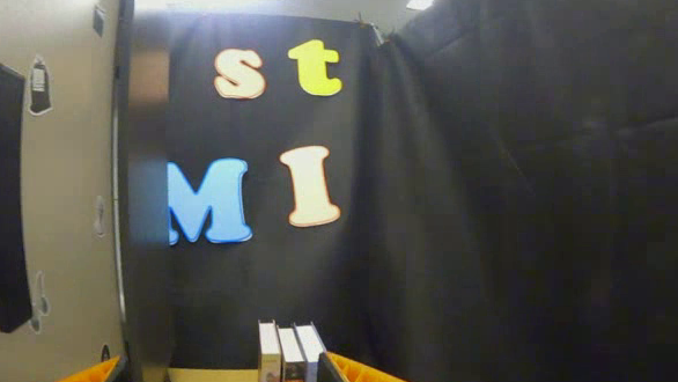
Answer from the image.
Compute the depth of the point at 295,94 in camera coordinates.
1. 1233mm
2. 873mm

1

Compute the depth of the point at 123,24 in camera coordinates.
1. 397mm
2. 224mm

1

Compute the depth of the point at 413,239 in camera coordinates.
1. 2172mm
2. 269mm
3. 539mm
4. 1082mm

4

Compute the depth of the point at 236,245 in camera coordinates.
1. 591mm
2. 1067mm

2

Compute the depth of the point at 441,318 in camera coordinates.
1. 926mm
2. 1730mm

1

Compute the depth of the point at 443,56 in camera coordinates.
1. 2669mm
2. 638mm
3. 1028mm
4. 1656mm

3

